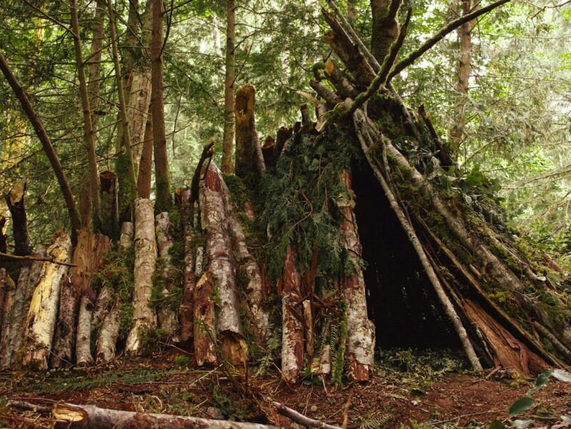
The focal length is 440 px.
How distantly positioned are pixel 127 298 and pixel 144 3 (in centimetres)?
873

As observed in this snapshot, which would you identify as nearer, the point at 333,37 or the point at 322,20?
the point at 333,37

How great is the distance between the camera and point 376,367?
404cm

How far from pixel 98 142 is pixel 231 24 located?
163 inches

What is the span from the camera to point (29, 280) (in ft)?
16.4

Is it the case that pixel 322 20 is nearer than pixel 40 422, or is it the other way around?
pixel 40 422

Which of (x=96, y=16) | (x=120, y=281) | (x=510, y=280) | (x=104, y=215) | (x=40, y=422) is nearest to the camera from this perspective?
(x=40, y=422)

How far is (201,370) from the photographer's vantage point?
3846 mm

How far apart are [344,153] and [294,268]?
155 cm

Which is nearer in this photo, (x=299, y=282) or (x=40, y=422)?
(x=40, y=422)

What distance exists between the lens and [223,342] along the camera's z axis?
4.02m

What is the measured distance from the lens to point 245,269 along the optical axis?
16.5 feet

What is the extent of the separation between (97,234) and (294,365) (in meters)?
3.25

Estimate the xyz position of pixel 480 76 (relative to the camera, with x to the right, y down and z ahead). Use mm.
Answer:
(4859, -3457, 11326)

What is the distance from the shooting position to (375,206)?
560cm

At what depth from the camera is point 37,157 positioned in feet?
28.6

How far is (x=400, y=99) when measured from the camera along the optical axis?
5.89 meters

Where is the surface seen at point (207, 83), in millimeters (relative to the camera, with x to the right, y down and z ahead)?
(-1595, -2679, 8971)

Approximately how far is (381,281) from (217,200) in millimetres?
2238

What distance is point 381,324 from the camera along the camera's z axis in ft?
17.7

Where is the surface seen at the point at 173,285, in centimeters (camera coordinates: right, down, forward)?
(-130, 82, 509)

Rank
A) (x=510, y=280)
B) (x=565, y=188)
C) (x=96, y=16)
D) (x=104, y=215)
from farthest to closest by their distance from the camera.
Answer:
(x=565, y=188)
(x=96, y=16)
(x=104, y=215)
(x=510, y=280)

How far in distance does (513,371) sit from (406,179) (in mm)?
2219
